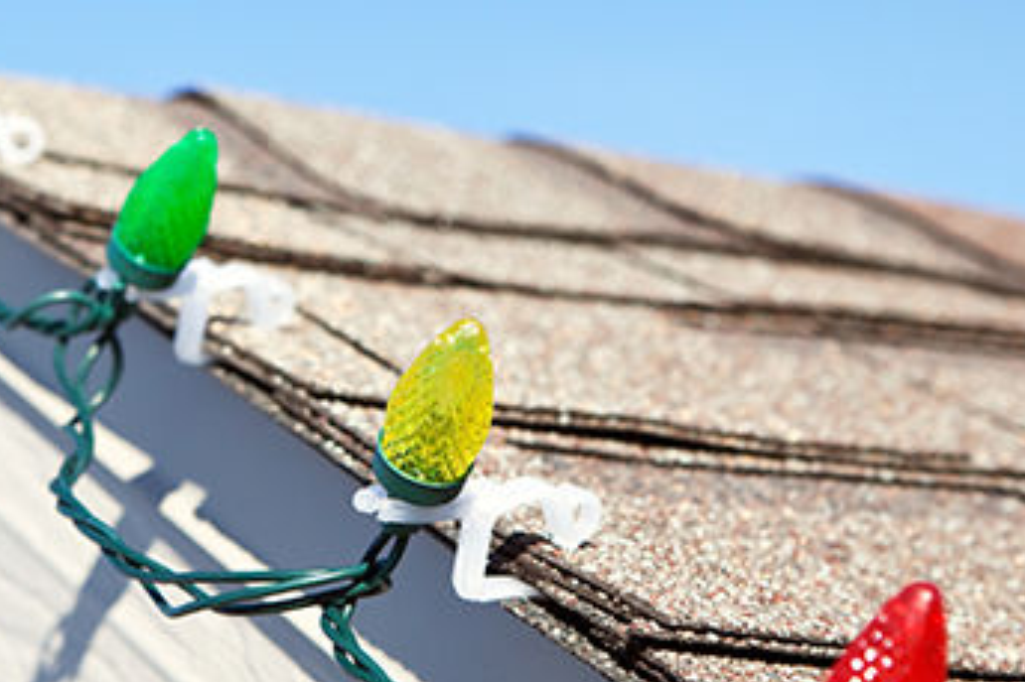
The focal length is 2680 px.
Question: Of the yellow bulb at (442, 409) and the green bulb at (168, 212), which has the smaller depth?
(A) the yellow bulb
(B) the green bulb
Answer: A

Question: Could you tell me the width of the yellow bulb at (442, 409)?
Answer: 27 millimeters.

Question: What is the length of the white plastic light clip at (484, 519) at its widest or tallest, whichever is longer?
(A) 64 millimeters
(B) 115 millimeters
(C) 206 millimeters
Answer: A

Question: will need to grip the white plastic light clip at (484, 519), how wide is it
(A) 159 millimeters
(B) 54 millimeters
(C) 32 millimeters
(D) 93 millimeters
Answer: C

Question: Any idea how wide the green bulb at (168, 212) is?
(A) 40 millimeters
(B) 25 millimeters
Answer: B

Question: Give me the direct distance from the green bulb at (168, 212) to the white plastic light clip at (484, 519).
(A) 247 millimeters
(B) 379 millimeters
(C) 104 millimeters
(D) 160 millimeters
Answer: D

